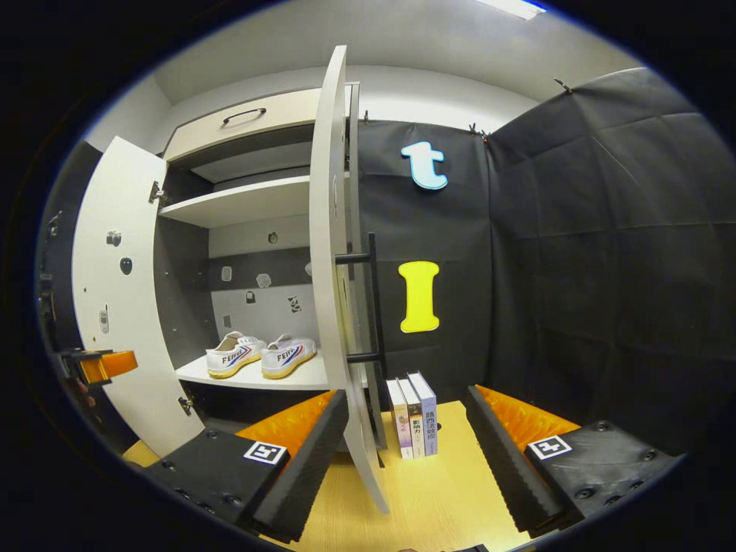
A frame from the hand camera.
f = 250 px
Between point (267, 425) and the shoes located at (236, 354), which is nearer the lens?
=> point (267, 425)
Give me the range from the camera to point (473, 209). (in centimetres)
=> around 97.6 centimetres
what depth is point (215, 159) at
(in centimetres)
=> around 50.3 centimetres
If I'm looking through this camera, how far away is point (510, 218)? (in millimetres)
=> around 868 millimetres
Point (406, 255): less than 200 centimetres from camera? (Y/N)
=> Y
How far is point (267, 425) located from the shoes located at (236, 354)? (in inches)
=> around 19.9 inches
